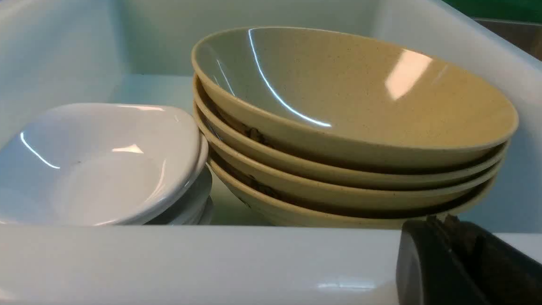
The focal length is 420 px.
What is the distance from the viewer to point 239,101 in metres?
0.249

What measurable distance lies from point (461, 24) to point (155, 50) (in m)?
0.404

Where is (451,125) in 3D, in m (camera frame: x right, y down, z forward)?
(0.135, -0.020, 0.317)

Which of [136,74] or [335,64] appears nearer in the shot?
[335,64]

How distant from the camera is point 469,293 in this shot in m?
0.082

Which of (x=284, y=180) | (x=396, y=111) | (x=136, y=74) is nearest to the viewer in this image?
(x=284, y=180)

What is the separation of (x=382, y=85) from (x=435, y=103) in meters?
0.054

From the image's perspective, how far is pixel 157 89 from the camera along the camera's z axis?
1.879 feet

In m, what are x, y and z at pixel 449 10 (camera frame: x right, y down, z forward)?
(0.174, -0.139, 0.418)

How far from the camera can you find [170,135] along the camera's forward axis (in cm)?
29.0

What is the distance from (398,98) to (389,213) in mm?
149

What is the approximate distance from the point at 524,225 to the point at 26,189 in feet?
1.047

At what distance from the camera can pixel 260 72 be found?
0.376 m

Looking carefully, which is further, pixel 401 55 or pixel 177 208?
pixel 401 55

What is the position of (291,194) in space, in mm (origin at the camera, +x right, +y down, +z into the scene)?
(12, 26, 260)

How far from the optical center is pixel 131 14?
0.581m

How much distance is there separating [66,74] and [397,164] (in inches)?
13.74

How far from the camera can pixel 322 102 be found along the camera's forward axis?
1.280ft

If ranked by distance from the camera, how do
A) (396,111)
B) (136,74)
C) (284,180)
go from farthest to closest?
1. (136,74)
2. (396,111)
3. (284,180)

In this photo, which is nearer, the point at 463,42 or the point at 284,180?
the point at 284,180

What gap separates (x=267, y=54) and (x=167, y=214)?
7.29 inches

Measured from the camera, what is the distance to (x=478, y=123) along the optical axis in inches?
11.55

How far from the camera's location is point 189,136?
0.279m
